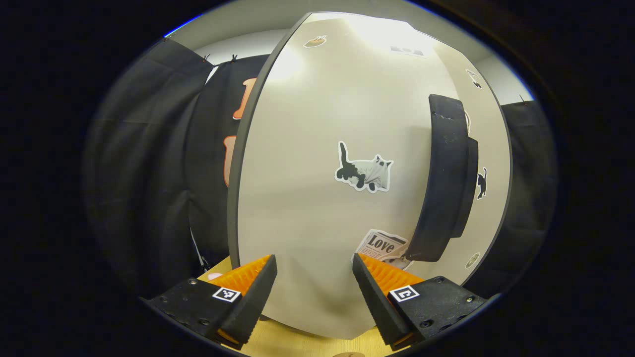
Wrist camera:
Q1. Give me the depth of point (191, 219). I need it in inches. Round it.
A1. 25 in

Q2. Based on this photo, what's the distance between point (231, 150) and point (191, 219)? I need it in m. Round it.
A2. 0.50 m

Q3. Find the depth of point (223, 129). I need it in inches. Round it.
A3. 26 in

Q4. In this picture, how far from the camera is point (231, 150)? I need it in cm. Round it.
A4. 68 cm

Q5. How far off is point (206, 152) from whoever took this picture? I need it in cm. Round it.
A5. 66 cm

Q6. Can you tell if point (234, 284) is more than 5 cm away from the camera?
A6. Yes

